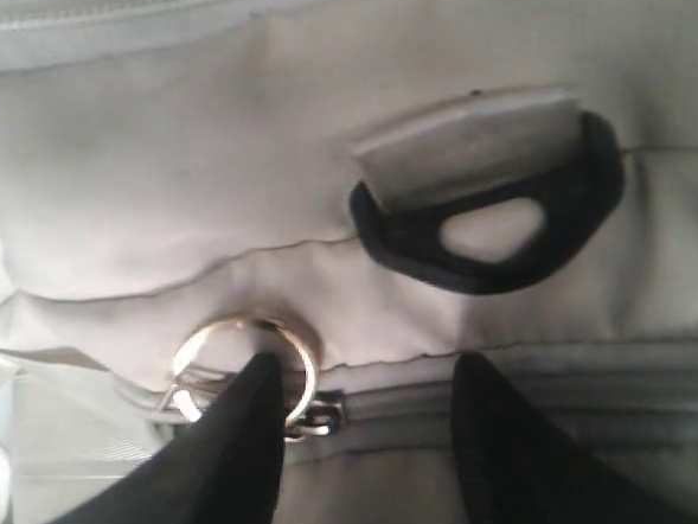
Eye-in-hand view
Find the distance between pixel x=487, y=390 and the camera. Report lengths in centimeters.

9.8 centimeters

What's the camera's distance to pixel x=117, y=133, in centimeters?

11.1 centimeters

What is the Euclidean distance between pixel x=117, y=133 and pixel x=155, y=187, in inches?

0.5 inches

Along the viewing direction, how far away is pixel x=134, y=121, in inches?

4.3 inches

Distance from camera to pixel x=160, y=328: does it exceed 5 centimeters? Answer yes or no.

Yes

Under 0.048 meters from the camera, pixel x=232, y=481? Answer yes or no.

No

